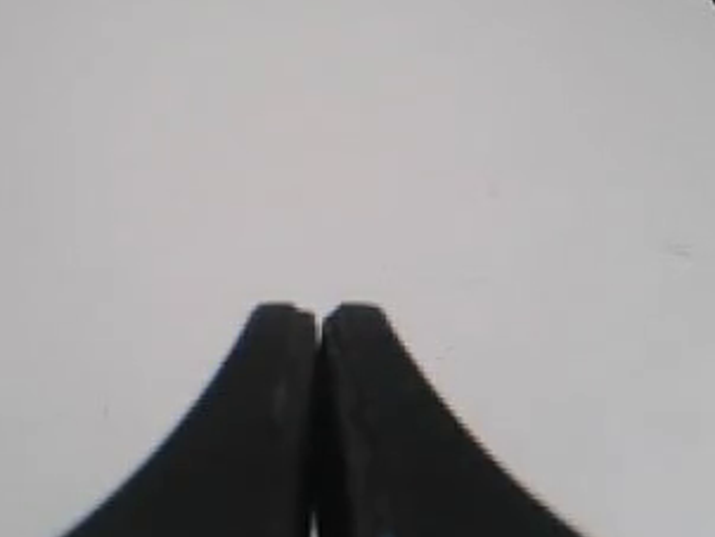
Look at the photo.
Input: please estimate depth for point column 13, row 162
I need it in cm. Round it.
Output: 45 cm
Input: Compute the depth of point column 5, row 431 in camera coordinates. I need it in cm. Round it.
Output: 35 cm
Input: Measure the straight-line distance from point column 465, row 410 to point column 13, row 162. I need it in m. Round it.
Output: 0.21 m
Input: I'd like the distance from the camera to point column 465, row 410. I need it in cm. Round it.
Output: 35 cm
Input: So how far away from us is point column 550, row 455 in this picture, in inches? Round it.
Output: 13 in
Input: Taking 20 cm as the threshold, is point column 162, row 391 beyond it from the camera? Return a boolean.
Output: true
